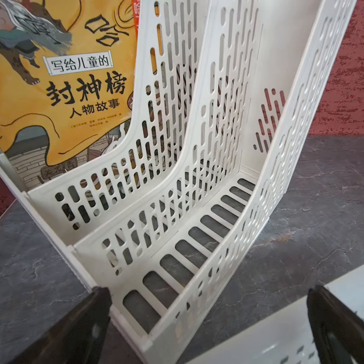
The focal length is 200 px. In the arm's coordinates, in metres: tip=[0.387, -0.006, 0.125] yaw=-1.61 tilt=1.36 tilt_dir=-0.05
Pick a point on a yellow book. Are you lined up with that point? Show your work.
Yellow book: at (51, 88)
Where the gripper would land, going straight down: (202, 362)
Offset right in the image ≈ -0.144 m
Offset up in the image ≈ 0.151 m
Image right, in the arm's axes = (cos(yaw), sin(yaw)) = (cos(-1.61), sin(-1.61)) = (-0.039, -0.999)
Image up, in the arm's axes = (-sin(yaw), cos(yaw)) = (0.999, -0.039)
Move = offset right * image right + offset up * image up = -0.144 * (-0.039, -0.999) + 0.151 * (0.999, -0.039) = (0.156, 0.138) m
New position = tip + move = (0.387, -0.006) + (0.156, 0.138) = (0.543, 0.132) m
Length of the move = sqrt(0.156^2 + 0.138^2) = 0.208 m
Lined up (within 0.02 m)? 0.208 >= 0.02, so no
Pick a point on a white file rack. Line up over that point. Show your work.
White file rack: at (203, 204)
Where the gripper would land, going straight down: (202, 362)
Offset right in the image ≈ -0.002 m
Offset up in the image ≈ 0.159 m
Image right, in the arm's axes = (cos(yaw), sin(yaw)) = (cos(-1.61), sin(-1.61)) = (-0.039, -0.999)
Image up, in the arm's axes = (-sin(yaw), cos(yaw)) = (0.999, -0.039)
Move = offset right * image right + offset up * image up = -0.002 * (-0.039, -0.999) + 0.159 * (0.999, -0.039) = (0.159, -0.004) m
New position = tip + move = (0.387, -0.006) + (0.159, -0.004) = (0.546, -0.010) m
Length of the move = sqrt(0.159^2 + (-0.004)^2) = 0.159 m
Lined up already (within 0.02 m)? 0.159 >= 0.02, so no
